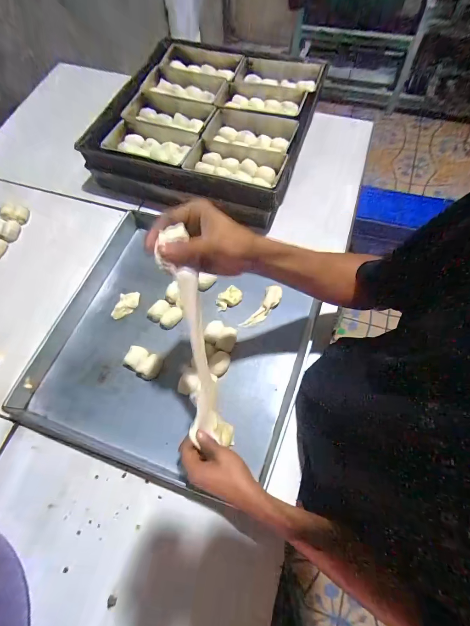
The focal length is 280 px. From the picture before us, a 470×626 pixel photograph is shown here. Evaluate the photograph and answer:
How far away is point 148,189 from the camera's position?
68.2cm

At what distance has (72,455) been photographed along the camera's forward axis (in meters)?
0.465

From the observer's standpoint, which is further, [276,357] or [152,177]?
[152,177]

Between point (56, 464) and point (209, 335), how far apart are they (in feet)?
1.099

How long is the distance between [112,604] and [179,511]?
14.0 centimetres

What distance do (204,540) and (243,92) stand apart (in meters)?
0.951

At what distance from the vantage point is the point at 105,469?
0.453 meters

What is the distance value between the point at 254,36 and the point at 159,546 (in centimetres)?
112.7

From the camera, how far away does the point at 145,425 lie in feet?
1.582

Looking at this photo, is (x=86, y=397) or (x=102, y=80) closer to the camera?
(x=86, y=397)

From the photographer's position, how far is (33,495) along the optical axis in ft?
1.435

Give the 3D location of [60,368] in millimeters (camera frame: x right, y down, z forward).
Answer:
(-327, 107, 528)

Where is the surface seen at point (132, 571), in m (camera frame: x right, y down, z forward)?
(-0.150, 0.383, 0.391)

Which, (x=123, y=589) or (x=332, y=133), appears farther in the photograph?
(x=332, y=133)

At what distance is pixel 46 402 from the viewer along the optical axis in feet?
1.653

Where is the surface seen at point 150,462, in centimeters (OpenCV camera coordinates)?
(-13.8, 25.0, 45.0)

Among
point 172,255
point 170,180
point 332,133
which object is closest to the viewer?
point 172,255

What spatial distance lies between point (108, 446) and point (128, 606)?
21.8 centimetres

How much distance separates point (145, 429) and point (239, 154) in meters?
0.592

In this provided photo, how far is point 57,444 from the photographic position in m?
0.472

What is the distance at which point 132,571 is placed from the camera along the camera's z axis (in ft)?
1.282

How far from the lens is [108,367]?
0.547 meters

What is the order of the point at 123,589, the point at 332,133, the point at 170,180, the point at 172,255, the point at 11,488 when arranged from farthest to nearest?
the point at 332,133 → the point at 170,180 → the point at 11,488 → the point at 123,589 → the point at 172,255
